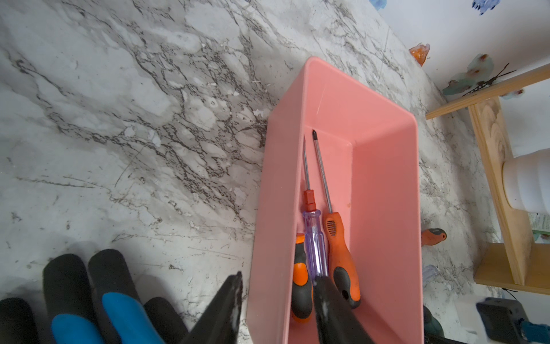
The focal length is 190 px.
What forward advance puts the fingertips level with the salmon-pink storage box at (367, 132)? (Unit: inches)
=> 6.7 in
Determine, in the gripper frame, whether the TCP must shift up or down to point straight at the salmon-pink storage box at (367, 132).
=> up
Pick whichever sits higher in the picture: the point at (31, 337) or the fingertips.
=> the fingertips
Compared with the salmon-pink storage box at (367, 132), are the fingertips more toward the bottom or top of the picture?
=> bottom
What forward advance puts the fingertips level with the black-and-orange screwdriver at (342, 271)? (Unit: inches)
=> 3.1 in
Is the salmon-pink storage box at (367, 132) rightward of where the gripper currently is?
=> yes
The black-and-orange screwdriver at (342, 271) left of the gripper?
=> no
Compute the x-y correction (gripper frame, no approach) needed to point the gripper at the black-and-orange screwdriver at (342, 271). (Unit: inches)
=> 2.8 in to the right and 3.6 in down
